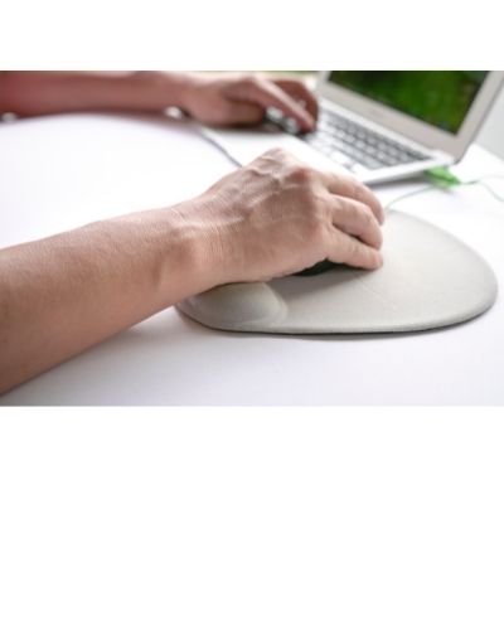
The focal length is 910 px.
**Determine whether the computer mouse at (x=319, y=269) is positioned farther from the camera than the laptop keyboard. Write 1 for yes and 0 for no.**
0

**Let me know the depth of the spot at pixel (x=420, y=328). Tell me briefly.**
Approximately 81.9 cm.

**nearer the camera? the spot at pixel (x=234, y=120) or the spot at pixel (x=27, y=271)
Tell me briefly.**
Closer: the spot at pixel (x=27, y=271)

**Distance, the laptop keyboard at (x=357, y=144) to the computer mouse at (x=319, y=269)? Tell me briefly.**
Estimated: 32.3 cm.

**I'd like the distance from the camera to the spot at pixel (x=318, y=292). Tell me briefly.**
Roughly 84.1 cm from the viewpoint.

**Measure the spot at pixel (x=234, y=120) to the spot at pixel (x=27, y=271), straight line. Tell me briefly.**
Looks like 51.6 cm.

